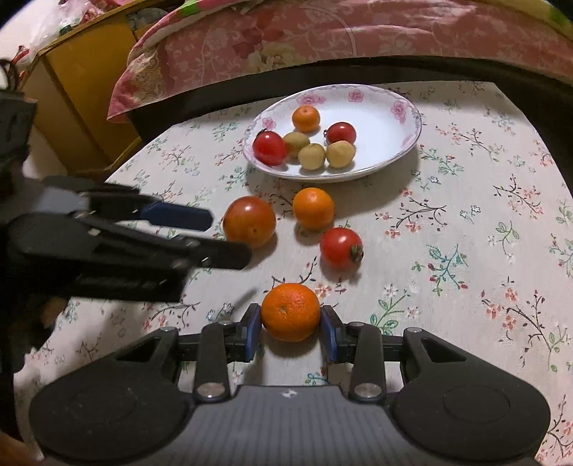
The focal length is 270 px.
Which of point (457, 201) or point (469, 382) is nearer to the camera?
point (469, 382)

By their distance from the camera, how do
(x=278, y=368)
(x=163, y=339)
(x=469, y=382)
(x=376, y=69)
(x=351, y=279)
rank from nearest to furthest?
1. (x=469, y=382)
2. (x=163, y=339)
3. (x=278, y=368)
4. (x=351, y=279)
5. (x=376, y=69)

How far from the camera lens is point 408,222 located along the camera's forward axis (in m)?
0.20

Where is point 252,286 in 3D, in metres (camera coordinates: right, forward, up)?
(-0.029, 0.199, -0.028)

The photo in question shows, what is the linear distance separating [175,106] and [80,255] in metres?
0.44

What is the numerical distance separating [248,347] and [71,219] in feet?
0.33

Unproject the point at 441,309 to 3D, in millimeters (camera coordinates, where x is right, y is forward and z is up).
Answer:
(99, 152, -39)

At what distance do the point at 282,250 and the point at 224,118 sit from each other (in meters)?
0.28

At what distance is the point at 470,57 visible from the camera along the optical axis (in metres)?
0.21

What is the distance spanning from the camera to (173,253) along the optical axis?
11.5 cm

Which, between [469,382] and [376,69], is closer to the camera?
[469,382]

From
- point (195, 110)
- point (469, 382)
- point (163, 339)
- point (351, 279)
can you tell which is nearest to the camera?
point (469, 382)

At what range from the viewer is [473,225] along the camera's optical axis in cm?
17.6

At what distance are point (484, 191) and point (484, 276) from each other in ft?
0.29

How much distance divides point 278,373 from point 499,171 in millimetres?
265

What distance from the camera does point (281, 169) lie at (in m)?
0.24

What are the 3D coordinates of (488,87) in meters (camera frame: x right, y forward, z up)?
(0.250, 0.220, 0.206)

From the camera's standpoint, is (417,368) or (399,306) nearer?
(417,368)

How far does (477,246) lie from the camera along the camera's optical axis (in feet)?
0.55

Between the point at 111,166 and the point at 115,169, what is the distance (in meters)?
0.02

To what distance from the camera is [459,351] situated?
0.07m

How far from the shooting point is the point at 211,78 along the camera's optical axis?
0.34m

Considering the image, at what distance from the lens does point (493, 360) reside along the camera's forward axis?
122 mm
